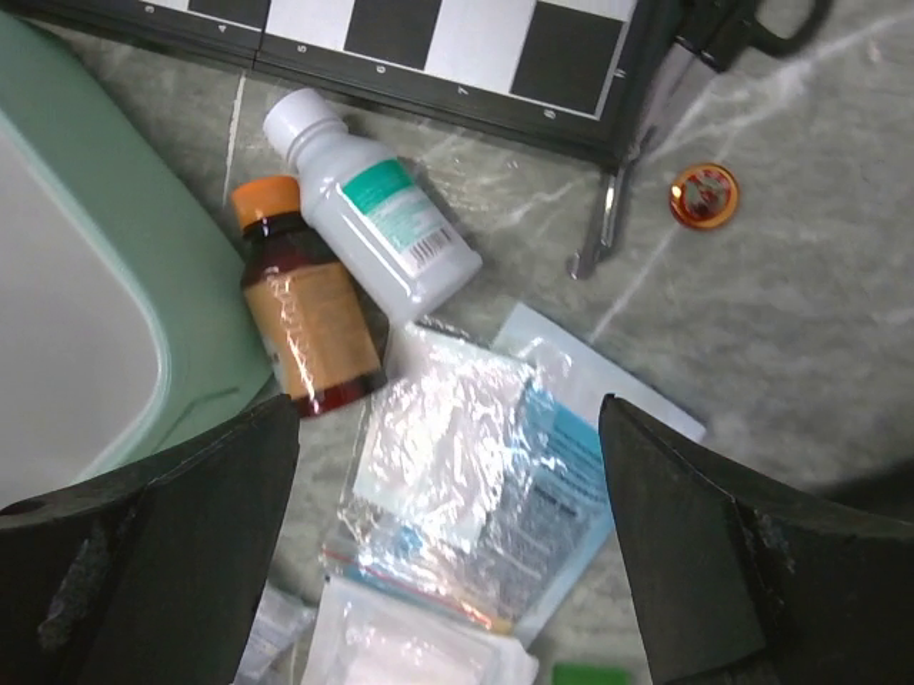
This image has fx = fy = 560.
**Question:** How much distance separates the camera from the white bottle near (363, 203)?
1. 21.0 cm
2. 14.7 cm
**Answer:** 1

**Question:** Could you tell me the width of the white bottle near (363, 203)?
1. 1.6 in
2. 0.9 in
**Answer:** 1

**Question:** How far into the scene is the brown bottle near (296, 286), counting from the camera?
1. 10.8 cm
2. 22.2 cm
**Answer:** 2

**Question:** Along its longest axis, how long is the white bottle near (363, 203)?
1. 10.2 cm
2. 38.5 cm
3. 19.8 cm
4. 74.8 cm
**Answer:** 1

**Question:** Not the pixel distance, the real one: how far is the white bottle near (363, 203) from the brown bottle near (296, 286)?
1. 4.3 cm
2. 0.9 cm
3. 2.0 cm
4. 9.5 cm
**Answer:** 1

